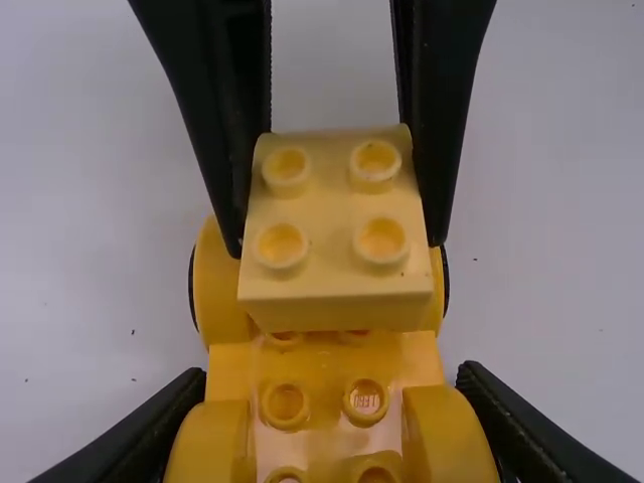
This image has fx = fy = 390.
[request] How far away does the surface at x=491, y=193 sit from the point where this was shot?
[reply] about 13.6 centimetres
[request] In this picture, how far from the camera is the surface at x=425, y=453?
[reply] about 6.7 centimetres
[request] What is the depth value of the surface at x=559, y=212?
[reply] about 13.2 centimetres
